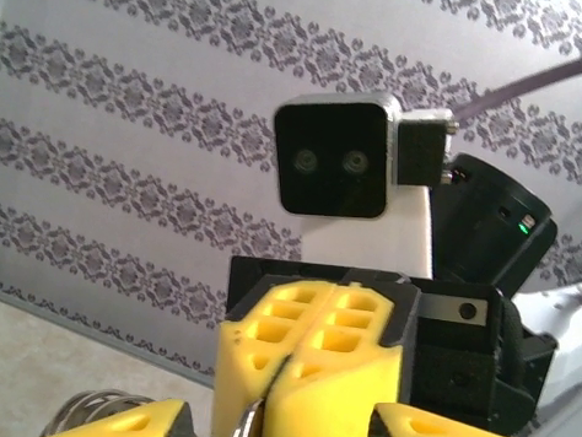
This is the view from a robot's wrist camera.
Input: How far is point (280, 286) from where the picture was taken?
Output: 15.6 cm
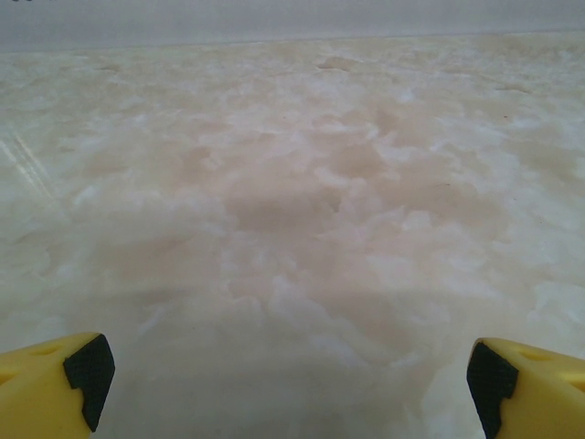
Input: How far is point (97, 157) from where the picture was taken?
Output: 25.0 cm
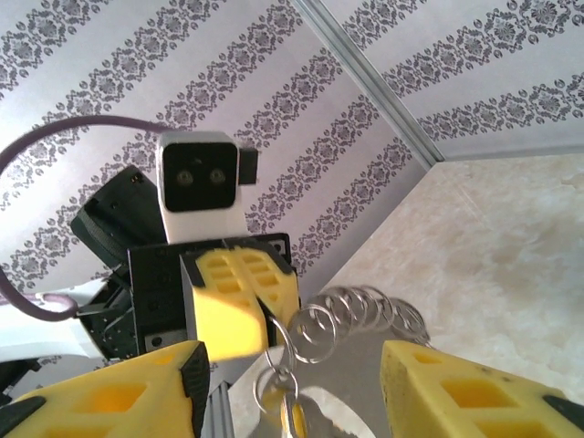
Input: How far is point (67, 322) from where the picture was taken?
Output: 31.2 cm
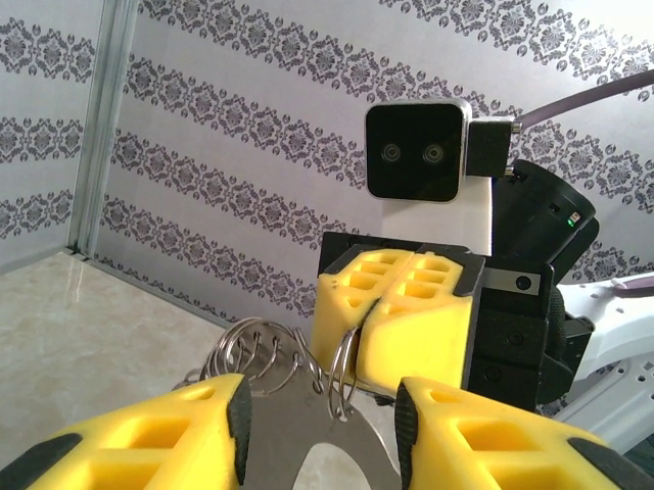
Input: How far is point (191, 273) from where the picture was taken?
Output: 79.8 cm
